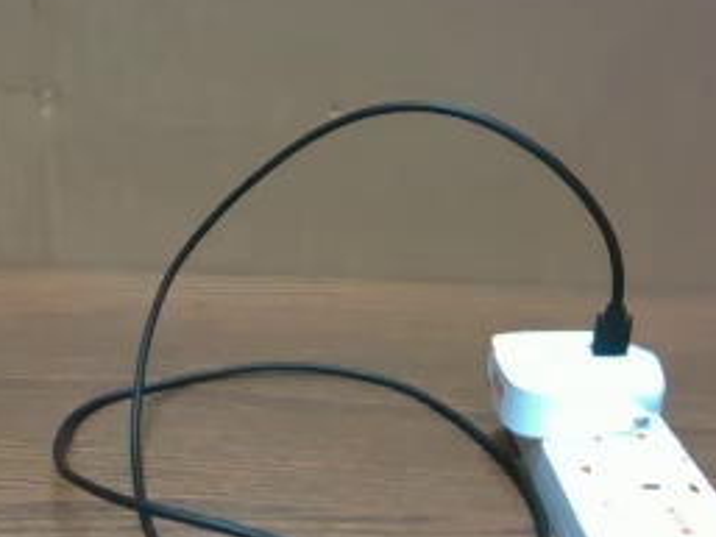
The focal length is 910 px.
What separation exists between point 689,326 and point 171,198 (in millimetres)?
331

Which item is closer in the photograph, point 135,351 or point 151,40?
point 135,351

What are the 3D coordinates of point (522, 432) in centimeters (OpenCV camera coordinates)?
(6.9, 7.3, 42.0)

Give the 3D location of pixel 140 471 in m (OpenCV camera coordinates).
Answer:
(-0.100, 0.094, 0.404)

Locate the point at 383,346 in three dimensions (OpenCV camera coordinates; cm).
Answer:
(1.2, 4.6, 54.4)

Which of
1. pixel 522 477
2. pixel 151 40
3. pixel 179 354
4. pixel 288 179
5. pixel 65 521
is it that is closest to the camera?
pixel 65 521

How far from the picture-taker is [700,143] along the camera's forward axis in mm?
616

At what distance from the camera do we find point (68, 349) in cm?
51.1

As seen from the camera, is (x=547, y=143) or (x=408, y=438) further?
(x=547, y=143)

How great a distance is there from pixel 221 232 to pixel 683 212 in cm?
29.4

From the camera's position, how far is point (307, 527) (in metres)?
0.387

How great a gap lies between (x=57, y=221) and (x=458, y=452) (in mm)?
324

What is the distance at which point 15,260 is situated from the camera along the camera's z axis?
61.7 cm

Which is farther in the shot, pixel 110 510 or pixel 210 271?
pixel 210 271

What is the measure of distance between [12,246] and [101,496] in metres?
0.285

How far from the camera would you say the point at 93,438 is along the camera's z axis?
0.432 metres

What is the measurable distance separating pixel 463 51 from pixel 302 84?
9.9 centimetres

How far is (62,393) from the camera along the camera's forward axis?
465 mm

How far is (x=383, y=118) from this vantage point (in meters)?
0.599

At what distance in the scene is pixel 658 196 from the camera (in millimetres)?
627

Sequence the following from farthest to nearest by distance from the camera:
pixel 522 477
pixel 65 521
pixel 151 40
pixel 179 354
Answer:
pixel 151 40 > pixel 179 354 > pixel 522 477 > pixel 65 521

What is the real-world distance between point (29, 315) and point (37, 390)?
0.310ft

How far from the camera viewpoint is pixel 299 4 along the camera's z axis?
569 mm
